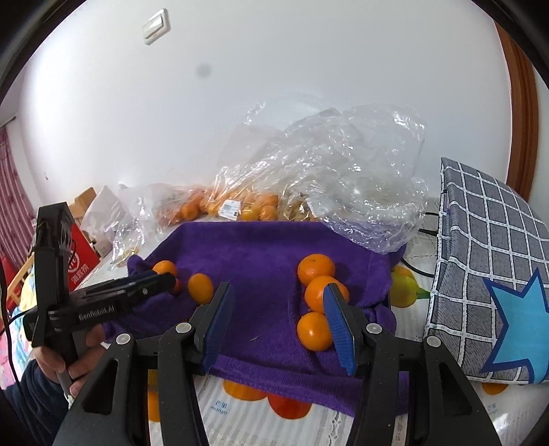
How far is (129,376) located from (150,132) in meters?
0.631

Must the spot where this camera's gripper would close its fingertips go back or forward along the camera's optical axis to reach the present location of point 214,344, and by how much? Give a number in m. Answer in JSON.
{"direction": "back", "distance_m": 0.055}

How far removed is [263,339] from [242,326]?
29 mm

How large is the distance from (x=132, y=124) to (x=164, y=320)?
594 mm

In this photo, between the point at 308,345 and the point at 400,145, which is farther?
the point at 400,145

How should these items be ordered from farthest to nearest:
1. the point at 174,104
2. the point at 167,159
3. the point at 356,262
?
the point at 167,159, the point at 174,104, the point at 356,262

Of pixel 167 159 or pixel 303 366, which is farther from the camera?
pixel 167 159

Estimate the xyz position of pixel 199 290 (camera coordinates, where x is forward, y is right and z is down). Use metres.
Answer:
(0.228, -0.092, 0.067)

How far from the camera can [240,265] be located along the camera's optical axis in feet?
0.953

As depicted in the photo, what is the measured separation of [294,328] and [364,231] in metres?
0.140

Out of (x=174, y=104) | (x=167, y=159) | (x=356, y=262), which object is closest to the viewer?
(x=356, y=262)

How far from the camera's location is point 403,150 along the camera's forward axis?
7.61 inches

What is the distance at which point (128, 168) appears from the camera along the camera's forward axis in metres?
0.579

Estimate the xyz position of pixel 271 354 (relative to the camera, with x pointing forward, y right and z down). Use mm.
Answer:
(172, -6, 111)

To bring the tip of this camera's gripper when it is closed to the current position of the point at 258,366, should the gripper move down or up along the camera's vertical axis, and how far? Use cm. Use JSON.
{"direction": "down", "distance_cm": 6.2}

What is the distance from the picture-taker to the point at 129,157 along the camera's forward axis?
1.799 feet

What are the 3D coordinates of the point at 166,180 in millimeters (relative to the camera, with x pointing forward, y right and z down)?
(561, -338, -159)

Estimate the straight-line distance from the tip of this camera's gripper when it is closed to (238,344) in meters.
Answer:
0.101

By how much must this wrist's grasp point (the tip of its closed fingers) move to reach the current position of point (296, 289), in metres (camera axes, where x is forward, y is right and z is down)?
(0.103, 0.020, 0.026)

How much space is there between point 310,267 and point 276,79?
1.162ft

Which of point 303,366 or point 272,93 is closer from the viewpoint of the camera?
point 303,366

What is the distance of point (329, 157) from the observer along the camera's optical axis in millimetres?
306

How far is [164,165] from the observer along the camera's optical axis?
1.739ft

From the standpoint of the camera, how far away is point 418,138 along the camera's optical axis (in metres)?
0.172

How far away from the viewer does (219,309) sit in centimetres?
8.9

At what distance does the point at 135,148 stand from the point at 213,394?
686mm

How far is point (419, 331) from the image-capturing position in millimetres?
158
